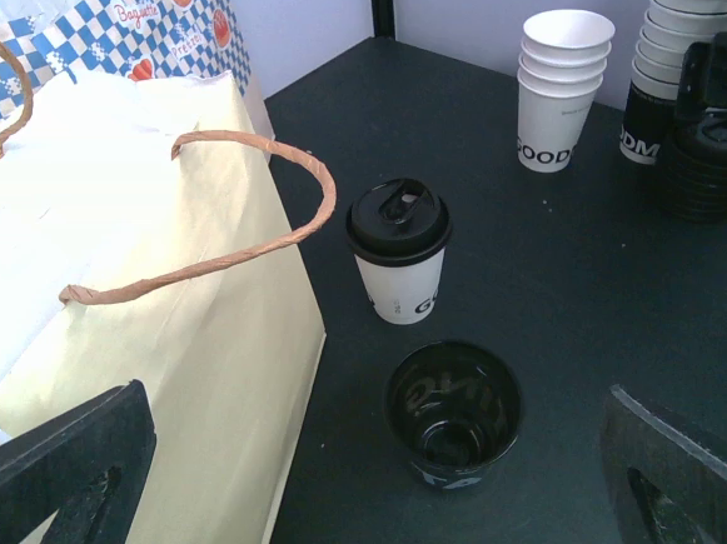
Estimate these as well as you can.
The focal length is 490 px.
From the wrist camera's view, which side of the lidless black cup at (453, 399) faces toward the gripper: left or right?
left
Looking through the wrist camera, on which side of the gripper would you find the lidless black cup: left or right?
right
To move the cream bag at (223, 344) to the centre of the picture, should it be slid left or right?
right
